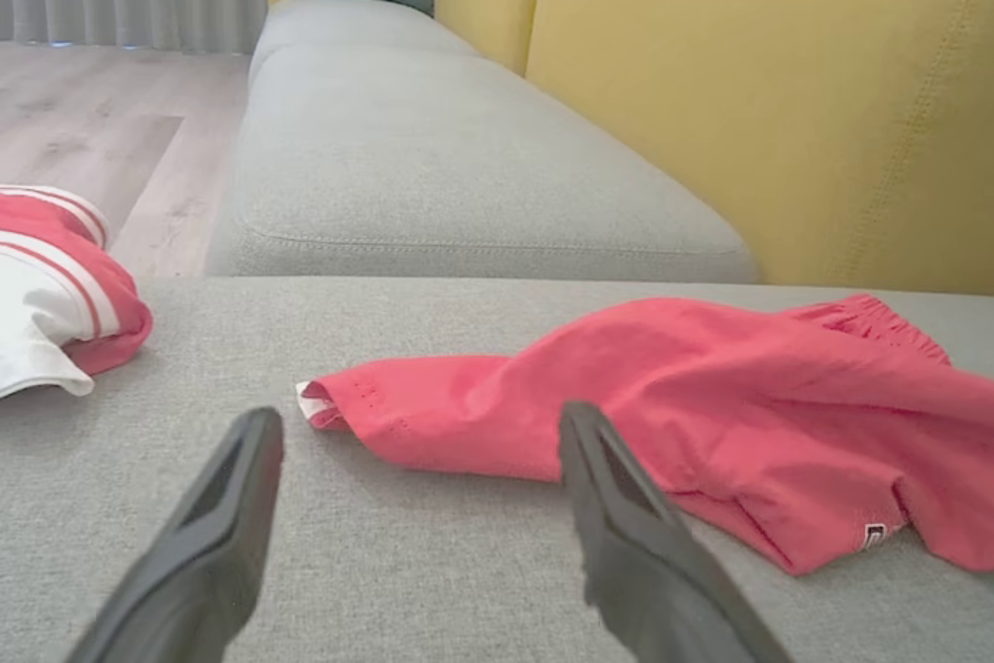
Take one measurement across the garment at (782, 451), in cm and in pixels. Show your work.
Physical span ≈ 10.2 cm
Edges: (781, 313), (784, 568)
Apparent span = √((784 − 781)² + (568 − 313)²) = 255 px
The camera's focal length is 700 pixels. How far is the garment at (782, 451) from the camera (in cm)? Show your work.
Depth = focal length × physical span ÷ apparent span = 700 × 10.2 ÷ 255 = 28.0 cm
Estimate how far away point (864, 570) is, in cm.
26.7
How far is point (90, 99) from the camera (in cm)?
236.7
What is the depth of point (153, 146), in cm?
196.1
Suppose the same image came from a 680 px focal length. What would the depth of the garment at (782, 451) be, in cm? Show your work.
Depth = focal length × physical span ÷ apparent span = 680 × 10.2 ÷ 255 = 27.2 cm
